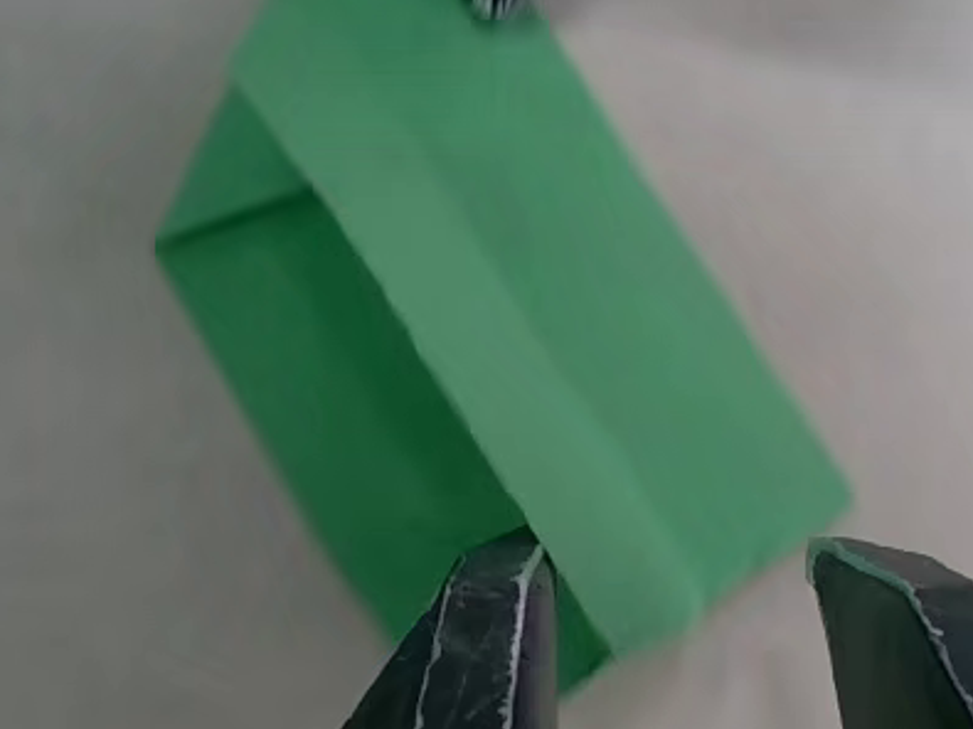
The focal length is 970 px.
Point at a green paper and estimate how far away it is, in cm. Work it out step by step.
Location: (471, 341)
Opposite edges: (259, 16), (667, 637)
Apparent size = √((667 - 259)² + (637 - 16)²) = 743 px
True size ≈ 9.7 cm
Distance = focal length · true size / apparent size = 970 · 9.7 / 743 = 12.7 cm
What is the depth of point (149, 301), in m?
0.112
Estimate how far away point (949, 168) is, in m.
0.181
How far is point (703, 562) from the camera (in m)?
0.118
